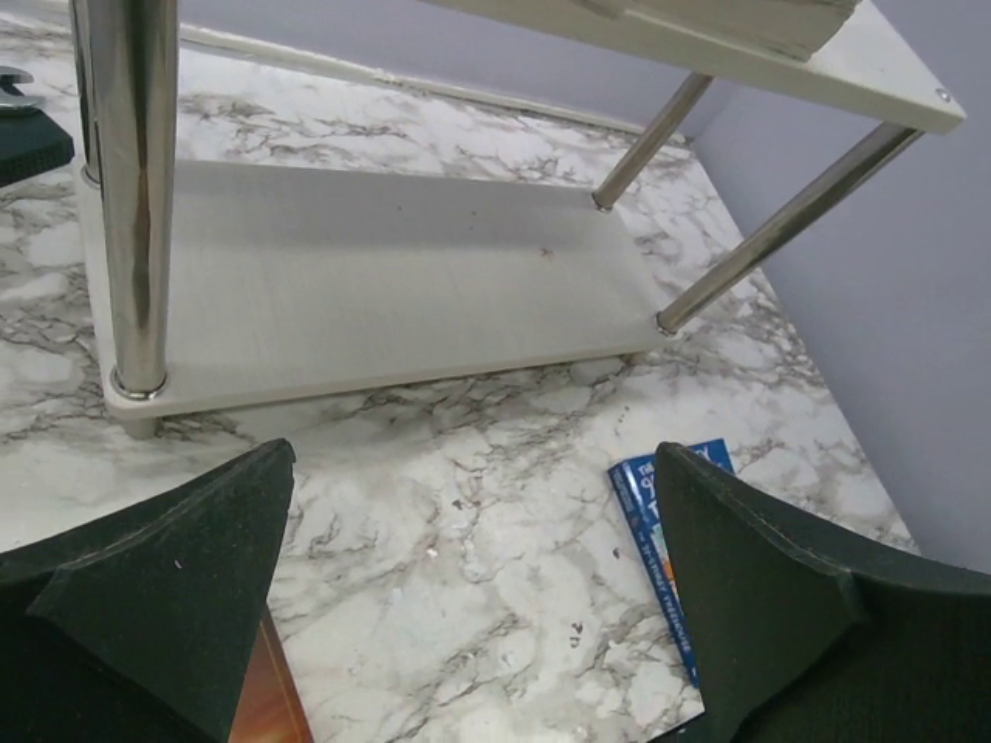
With a horizontal ruler's zero at the left edge of the photo, which has the smaller reading, the orange book near x=270, y=715 or the blue book near x=630, y=479?
=> the orange book
Suppose the blue book near x=630, y=479 is centered in the frame; which way should the camera turn to center the orange book near x=270, y=715 instead, right or left?
=> left
If someone denied that the orange book near x=270, y=715 is farther from the camera than the blue book near x=630, y=479, would they be wrong or right?
=> right
Which of the blue book near x=630, y=479 or the orange book near x=270, y=715 could a straight wire from the camera reach using the shorter length?
=> the orange book
